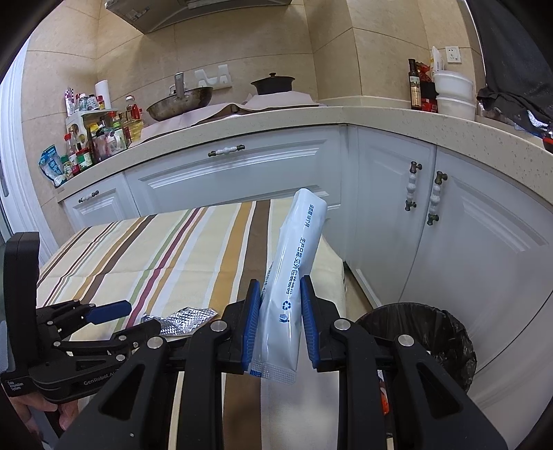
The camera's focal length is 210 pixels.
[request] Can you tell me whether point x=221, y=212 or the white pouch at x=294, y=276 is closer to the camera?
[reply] the white pouch at x=294, y=276
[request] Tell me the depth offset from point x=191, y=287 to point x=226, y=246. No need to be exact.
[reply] 7 cm
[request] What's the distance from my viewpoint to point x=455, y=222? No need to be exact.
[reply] 31 cm
